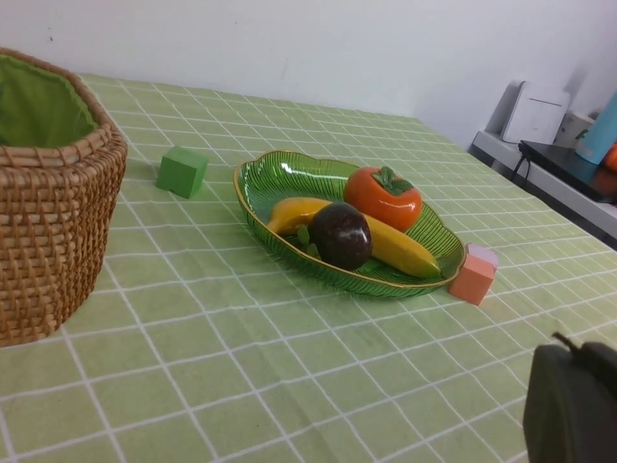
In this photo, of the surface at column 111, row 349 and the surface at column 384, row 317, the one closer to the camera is the surface at column 111, row 349.
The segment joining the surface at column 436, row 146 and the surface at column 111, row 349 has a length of 84 centimetres.
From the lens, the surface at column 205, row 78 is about 87 centimetres away.
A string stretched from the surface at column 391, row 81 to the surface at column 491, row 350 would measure 69 centimetres.
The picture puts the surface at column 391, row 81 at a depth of 110 centimetres.
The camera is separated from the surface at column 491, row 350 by 54 centimetres.
